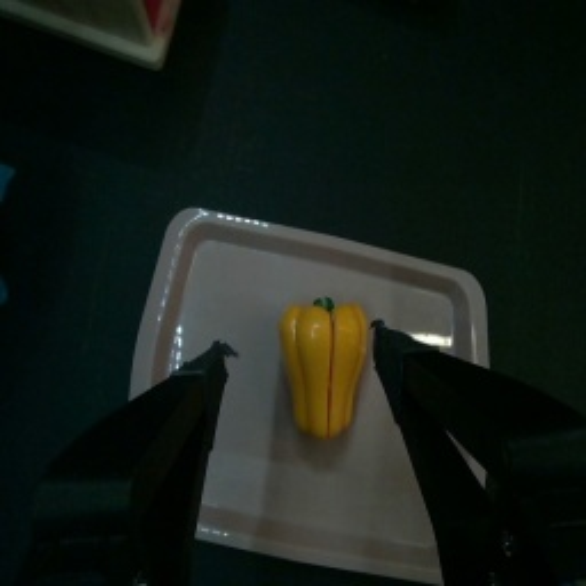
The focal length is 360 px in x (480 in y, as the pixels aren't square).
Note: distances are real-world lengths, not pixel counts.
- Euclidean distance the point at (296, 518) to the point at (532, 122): 10.2 inches
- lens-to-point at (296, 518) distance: 8.3 inches
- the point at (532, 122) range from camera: 9.9 inches
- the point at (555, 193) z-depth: 9.7 inches
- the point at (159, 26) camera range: 9.6 inches
